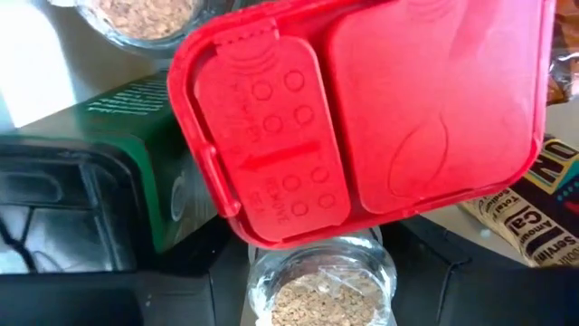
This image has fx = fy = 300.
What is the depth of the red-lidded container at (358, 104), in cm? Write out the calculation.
Real span ~ 7.3 cm
Edges: (180, 124), (543, 124)
Span in pixels = 543 - 180 = 363 px
Distance from the camera = focal length * real span / span in pixels = 300 * 7.3 / 363 = 6.0 cm
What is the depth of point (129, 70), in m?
0.124
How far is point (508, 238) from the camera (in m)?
0.101
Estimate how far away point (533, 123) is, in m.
0.059
